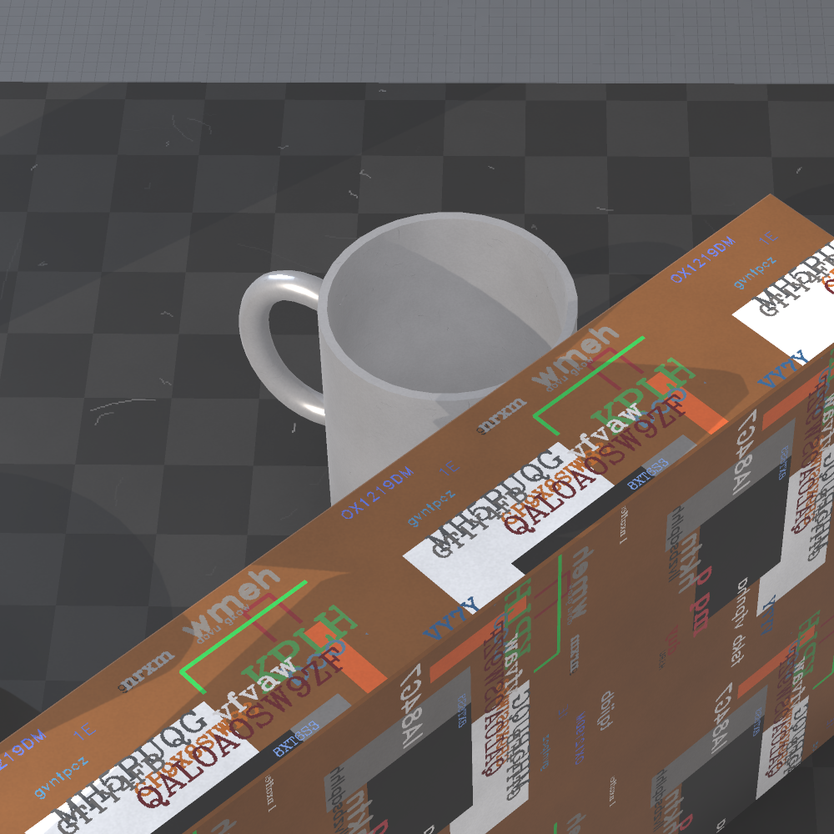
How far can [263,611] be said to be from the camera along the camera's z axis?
74.8 centimetres

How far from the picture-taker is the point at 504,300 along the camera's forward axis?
3.292 feet

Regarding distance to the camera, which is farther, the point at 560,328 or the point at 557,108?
the point at 557,108

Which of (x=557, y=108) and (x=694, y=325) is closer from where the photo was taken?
(x=694, y=325)

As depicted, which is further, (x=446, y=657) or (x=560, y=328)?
(x=560, y=328)

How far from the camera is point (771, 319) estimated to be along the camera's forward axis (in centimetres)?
80.9

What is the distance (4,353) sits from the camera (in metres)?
1.079

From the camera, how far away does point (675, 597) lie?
2.694 feet

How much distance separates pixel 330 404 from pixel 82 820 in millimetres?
282

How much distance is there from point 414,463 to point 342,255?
0.204m

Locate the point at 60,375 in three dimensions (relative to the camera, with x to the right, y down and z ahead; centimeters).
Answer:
(-12.5, -1.4, 107.1)

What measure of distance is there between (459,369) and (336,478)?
6.8cm

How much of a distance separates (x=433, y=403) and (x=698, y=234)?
0.213 m

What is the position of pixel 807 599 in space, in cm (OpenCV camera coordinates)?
(11.3, 5.3, 88.5)

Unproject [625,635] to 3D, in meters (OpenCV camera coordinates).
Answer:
(0.055, 0.058, 0.812)

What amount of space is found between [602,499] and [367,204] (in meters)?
0.374

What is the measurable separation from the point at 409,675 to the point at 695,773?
0.610 ft

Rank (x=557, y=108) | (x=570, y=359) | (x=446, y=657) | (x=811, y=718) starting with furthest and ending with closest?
(x=557, y=108), (x=811, y=718), (x=570, y=359), (x=446, y=657)

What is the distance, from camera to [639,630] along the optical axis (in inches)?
32.15

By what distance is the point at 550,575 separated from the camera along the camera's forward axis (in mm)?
762

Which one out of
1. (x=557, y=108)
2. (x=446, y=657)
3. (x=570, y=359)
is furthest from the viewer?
(x=557, y=108)

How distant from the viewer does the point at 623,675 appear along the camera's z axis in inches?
32.49

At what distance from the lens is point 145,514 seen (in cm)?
102.8
